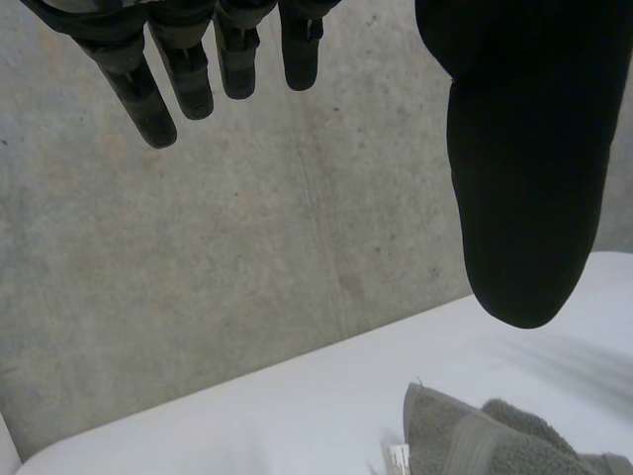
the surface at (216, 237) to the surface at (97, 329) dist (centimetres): 23.9
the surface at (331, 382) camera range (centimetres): 63.0
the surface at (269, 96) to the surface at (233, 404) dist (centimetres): 51.8
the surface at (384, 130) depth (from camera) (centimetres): 73.4
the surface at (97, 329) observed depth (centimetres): 62.5
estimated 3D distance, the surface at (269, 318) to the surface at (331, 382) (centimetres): 16.1
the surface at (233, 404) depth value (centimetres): 62.7
